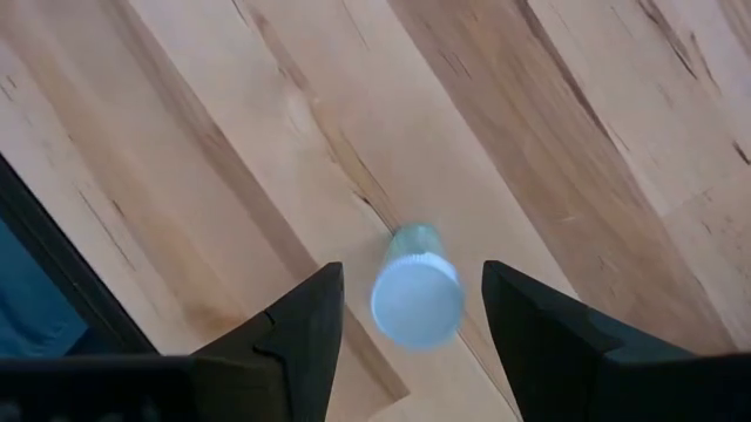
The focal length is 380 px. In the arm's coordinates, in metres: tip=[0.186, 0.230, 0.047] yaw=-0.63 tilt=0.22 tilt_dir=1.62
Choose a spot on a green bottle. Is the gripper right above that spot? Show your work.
Green bottle: pixel (418, 292)
Spot straight below the gripper: (420, 276)
Error right in the image ≈ 0.000 m
Error up in the image ≈ -0.001 m
Image right, in the arm's axes = (cos(yaw), sin(yaw)) = (cos(-0.63), sin(-0.63)) = (0.808, -0.589)
Image up, in the arm's axes = (-sin(yaw), cos(yaw)) = (0.589, 0.808)
Move = error right · image right + error up · image up = 0.000 · (0.808, -0.589) + (-0.001) · (0.589, 0.808) = (-0.001, -0.001) m
Target = tip + move = (0.186, 0.230) + (-0.001, -0.001) = (0.185, 0.229) m
Length of the move = √((-0.001)² + (-0.001)²) = 0.001 m
Lined up (within 0.02 m)? 0.001 < 0.02, so yes
